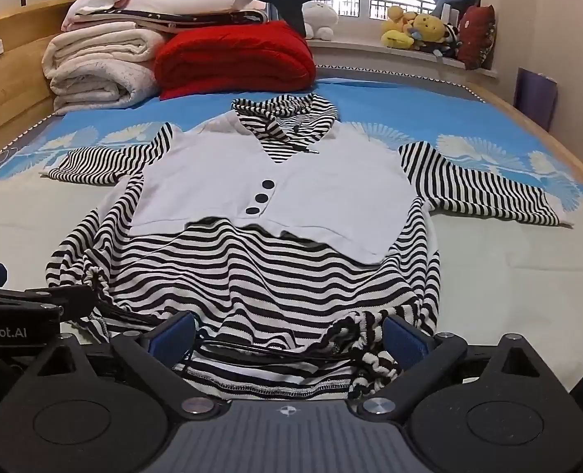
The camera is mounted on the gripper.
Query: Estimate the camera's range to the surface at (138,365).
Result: 6.8 centimetres
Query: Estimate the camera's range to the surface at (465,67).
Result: 126.7 centimetres
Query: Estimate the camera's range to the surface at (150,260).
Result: 38.2 centimetres
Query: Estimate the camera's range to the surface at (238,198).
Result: 49.5 centimetres
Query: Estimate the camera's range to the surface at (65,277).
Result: 30.7 centimetres
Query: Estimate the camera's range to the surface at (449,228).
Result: 43.5 centimetres
